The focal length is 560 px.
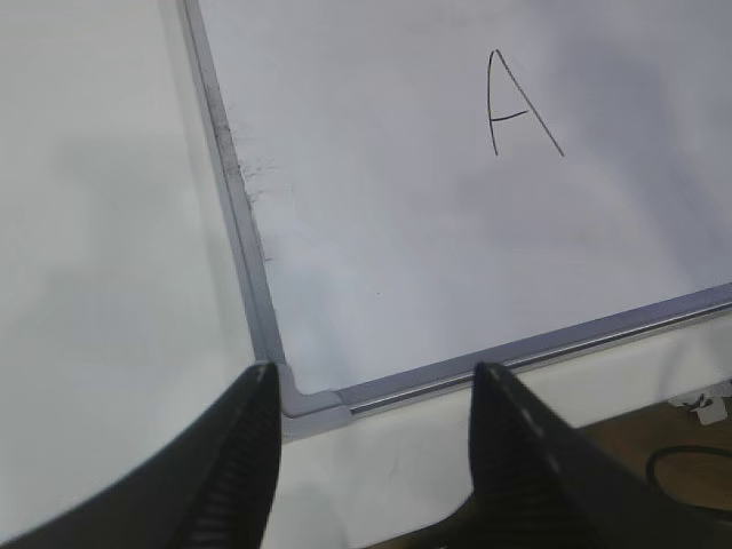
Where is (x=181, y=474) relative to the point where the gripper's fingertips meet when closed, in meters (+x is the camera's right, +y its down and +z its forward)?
(-0.028, -0.006, -0.043)

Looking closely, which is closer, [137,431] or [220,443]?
[220,443]

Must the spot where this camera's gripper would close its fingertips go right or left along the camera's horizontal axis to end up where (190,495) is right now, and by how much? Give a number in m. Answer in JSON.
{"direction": "left", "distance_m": 0.025}

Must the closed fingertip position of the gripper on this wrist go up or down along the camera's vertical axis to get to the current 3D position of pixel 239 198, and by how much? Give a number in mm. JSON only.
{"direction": "up", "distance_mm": 75}

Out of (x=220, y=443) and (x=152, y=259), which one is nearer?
(x=220, y=443)

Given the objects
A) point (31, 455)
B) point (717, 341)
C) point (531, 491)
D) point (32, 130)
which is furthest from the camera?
point (32, 130)

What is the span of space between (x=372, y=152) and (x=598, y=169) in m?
0.165

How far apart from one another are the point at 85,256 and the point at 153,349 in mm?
81

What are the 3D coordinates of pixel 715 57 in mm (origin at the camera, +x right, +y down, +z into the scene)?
(289, -164, 470)

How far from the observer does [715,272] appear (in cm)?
37.9

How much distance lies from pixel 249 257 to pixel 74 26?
0.257 meters

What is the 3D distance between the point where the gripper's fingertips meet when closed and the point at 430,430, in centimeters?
21.9

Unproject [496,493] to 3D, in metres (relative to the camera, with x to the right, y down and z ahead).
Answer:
(0.023, 0.042, 0.101)

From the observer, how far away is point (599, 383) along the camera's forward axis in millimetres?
345

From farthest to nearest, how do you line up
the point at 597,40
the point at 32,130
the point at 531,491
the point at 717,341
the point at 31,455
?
the point at 597,40
the point at 32,130
the point at 717,341
the point at 31,455
the point at 531,491

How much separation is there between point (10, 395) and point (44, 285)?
0.224 feet

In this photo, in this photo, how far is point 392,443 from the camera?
1.056ft

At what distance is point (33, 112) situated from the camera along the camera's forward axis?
0.413 m

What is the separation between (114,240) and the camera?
36.9 cm

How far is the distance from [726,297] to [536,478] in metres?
0.357

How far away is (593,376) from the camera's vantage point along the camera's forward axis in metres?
0.346

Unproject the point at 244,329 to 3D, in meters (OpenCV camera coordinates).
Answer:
(-0.075, 0.046, 0.346)

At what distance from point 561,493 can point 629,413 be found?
0.304m

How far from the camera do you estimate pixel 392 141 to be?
1.360 feet

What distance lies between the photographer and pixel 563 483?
0.075 m

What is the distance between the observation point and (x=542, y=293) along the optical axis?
14.37 inches

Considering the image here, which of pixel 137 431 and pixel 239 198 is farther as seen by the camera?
pixel 239 198
